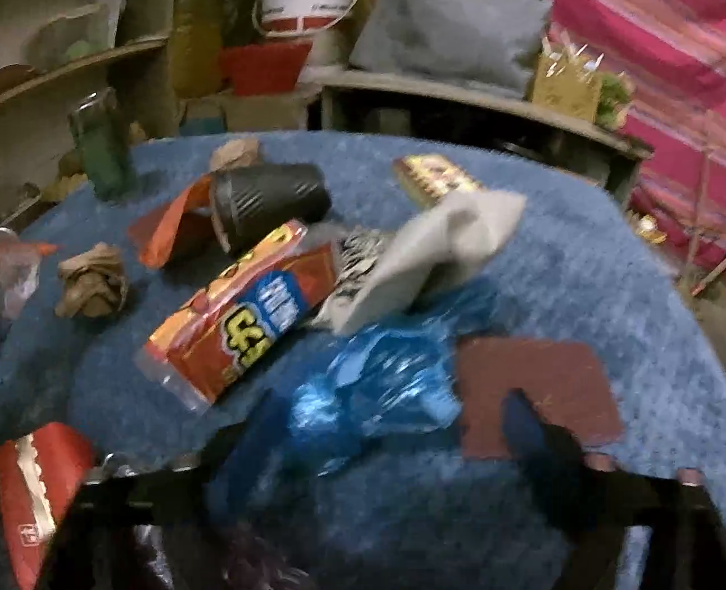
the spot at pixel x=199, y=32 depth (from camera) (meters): 0.63
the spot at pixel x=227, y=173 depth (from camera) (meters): 0.20
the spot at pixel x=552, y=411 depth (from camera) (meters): 0.13
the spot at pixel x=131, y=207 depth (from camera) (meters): 0.29
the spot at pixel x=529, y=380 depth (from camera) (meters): 0.14
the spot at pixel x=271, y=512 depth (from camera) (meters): 0.11
